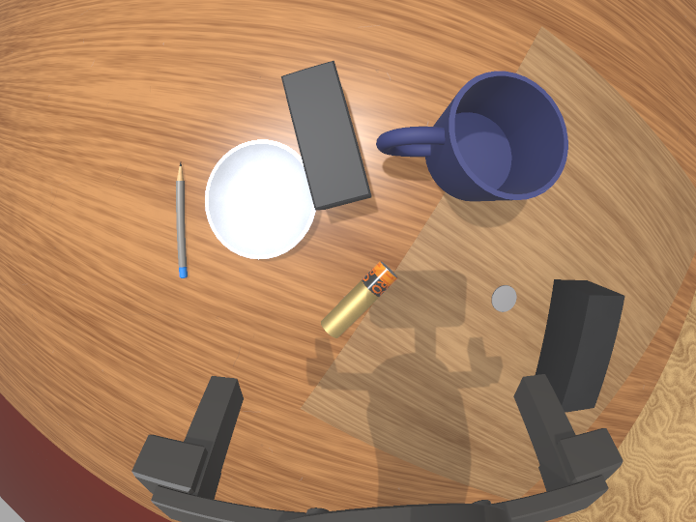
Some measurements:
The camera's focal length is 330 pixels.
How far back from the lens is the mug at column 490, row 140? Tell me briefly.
The camera sees the mug at column 490, row 140 at a depth of 0.223 meters.
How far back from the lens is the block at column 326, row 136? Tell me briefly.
The camera sees the block at column 326, row 136 at a depth of 0.192 meters.
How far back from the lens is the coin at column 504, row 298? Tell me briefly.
The camera sees the coin at column 504, row 298 at a depth of 0.244 meters.
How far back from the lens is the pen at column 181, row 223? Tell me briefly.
The camera sees the pen at column 181, row 223 at a depth of 0.250 meters.
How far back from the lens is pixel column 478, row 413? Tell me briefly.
The camera sees pixel column 478, row 413 at a depth of 0.264 meters.
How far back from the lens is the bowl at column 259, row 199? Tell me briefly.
The camera sees the bowl at column 259, row 199 at a depth of 0.244 meters.
